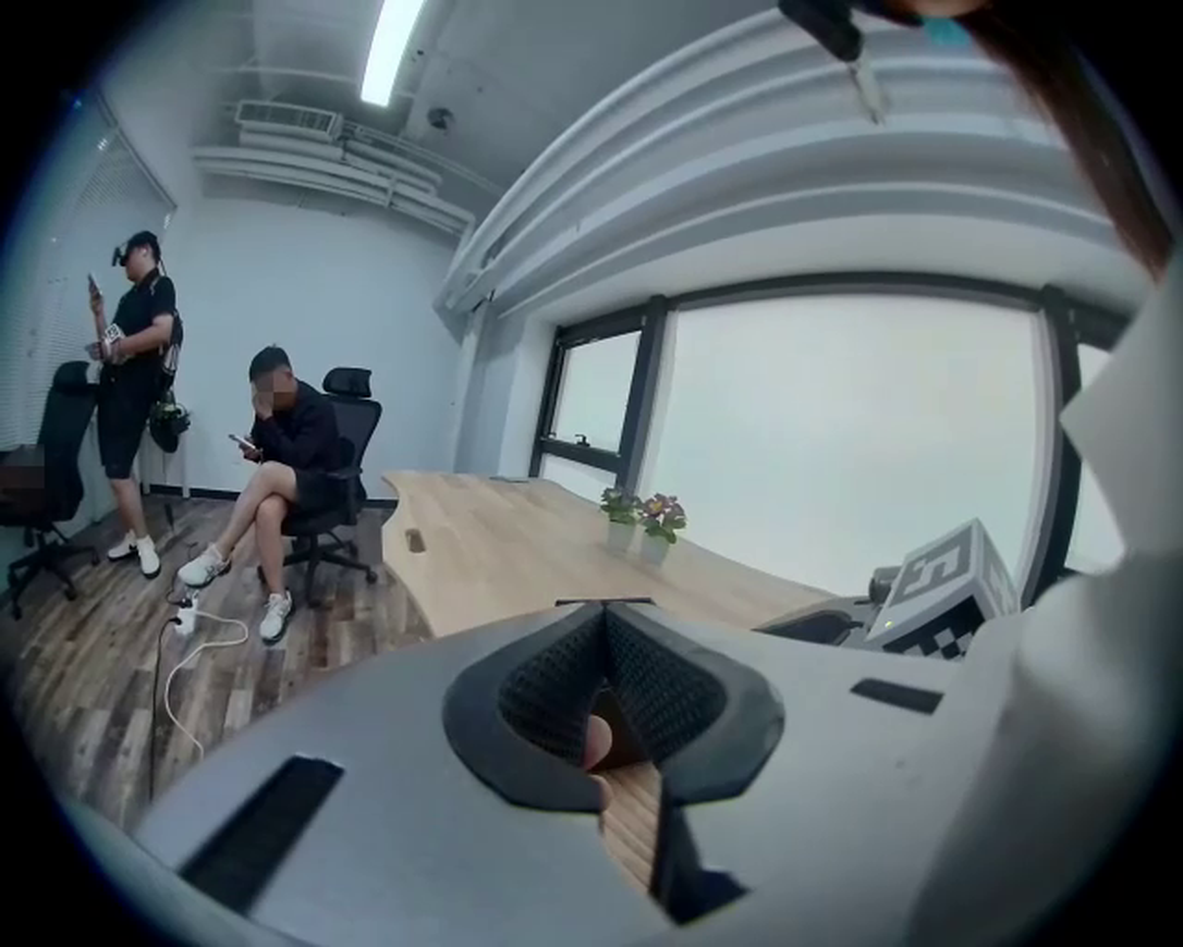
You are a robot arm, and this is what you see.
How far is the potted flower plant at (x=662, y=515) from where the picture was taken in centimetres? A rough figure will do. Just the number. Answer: 58
